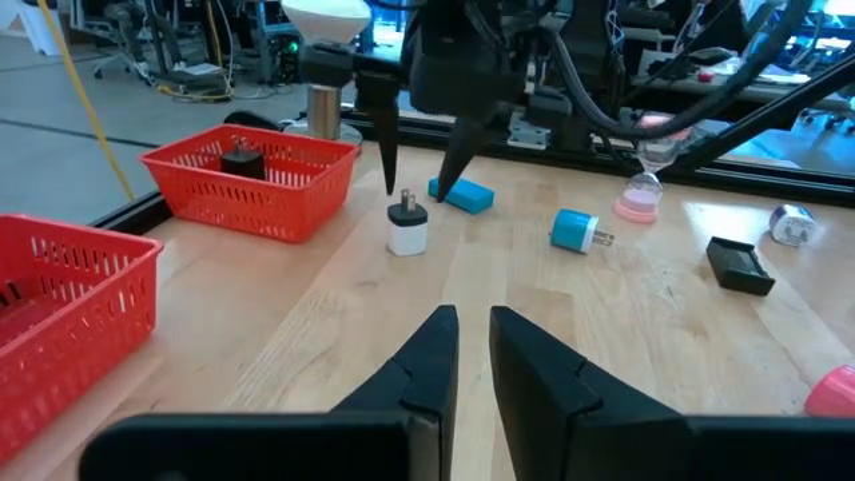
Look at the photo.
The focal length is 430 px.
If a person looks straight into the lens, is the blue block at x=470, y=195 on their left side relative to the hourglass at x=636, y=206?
no
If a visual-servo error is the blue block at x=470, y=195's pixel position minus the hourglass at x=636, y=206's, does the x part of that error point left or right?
left
